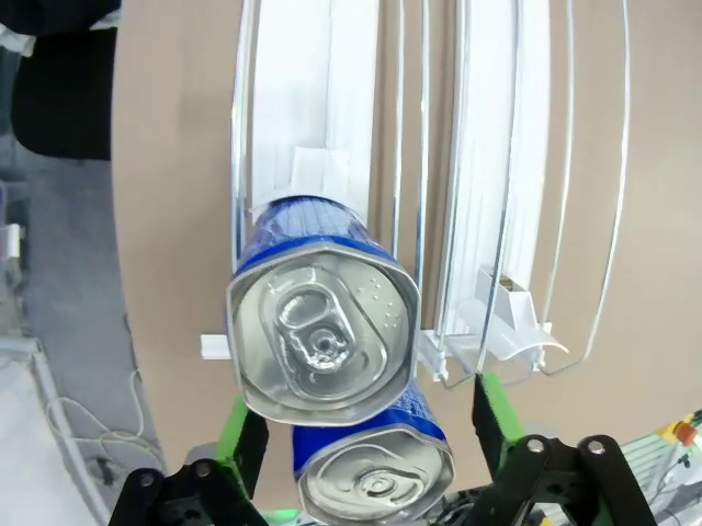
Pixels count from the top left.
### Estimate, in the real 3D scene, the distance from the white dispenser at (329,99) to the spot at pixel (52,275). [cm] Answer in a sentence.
I'd say 129.0 cm.

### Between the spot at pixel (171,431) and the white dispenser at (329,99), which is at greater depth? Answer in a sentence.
The spot at pixel (171,431) sits farther back.

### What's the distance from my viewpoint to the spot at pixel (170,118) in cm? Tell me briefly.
Roughly 19.4 cm from the viewpoint.

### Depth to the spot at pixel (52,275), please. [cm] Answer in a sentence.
That's 102.6 cm.

